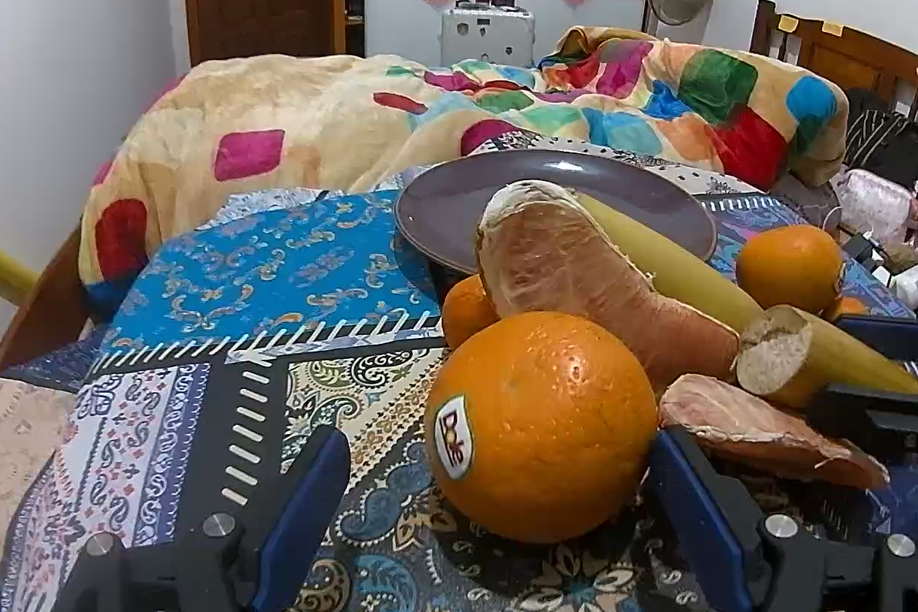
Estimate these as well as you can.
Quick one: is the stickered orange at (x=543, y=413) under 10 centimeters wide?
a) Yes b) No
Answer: a)
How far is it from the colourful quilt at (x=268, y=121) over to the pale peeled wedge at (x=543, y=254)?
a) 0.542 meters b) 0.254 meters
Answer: a)
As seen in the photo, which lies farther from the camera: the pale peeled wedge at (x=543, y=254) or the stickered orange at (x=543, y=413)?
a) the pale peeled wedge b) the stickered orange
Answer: a)
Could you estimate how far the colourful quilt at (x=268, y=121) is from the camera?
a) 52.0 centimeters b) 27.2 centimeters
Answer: a)
